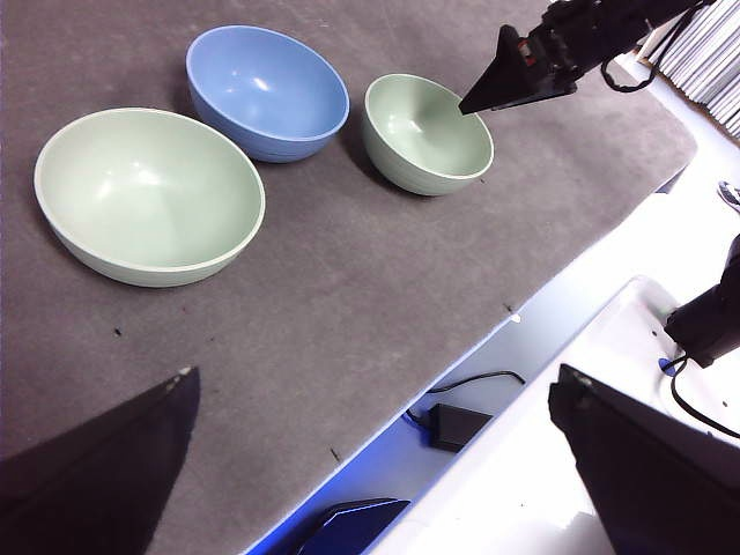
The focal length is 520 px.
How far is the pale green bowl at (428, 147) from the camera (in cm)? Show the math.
Real span ≈ 13.8 cm
Edge pixels: (371, 85), (468, 183)
Span in the image = √((468 − 371)² + (183 − 85)²) = 138 px
Distance from the camera = focal length × real span ÷ span in the image = 520 × 13.8 ÷ 138 = 52.0 cm
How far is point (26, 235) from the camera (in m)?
0.348
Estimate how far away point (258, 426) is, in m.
0.335
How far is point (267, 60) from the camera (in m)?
0.493
